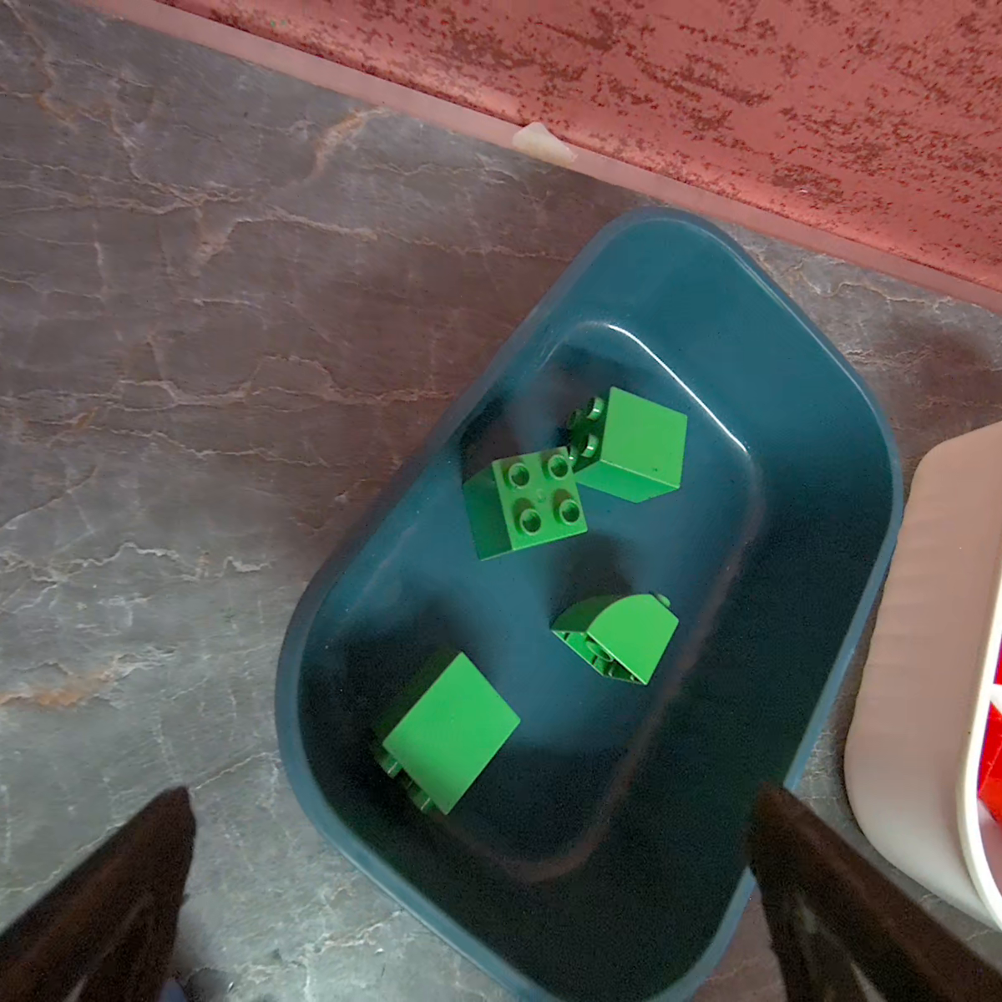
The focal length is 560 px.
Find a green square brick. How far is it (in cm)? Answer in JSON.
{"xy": [456, 725], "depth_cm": 19.1}
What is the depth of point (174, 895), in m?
0.088
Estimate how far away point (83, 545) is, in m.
0.197
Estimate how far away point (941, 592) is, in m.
0.264
